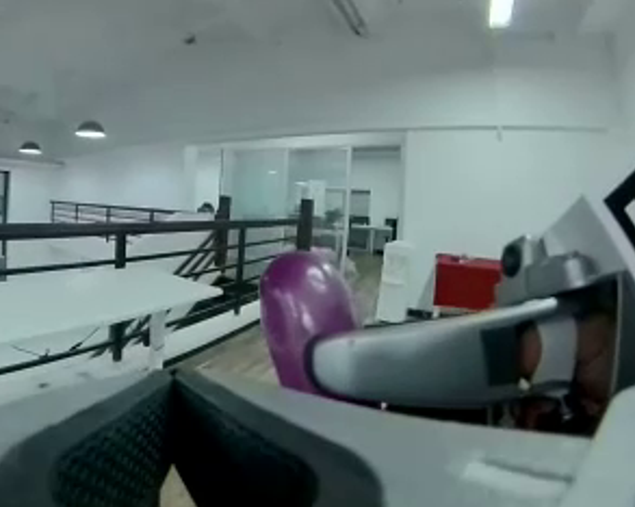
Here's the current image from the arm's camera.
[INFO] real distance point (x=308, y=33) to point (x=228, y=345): 4.20 m
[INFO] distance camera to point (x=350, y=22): 3.67 m
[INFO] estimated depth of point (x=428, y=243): 4.24 m
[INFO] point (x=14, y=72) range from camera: 3.38 m
